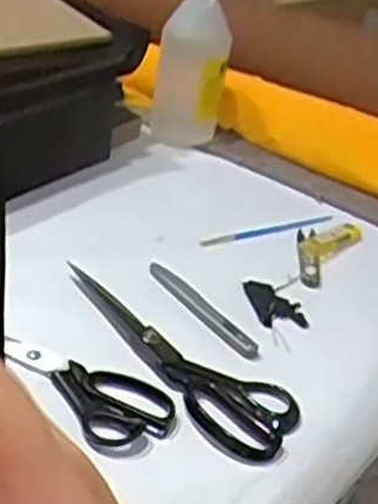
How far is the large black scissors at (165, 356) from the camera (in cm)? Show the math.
Opposite edges: (73, 277), (300, 414)
Actual size across the line of sight ≈ 21.4 cm
Size in the image = √((300 - 73)² + (414 - 277)²) = 265 px
Focal length ≈ 790 px
Depth = focal length × actual size / size in the image = 790 × 21.4 / 265 = 63.8 cm
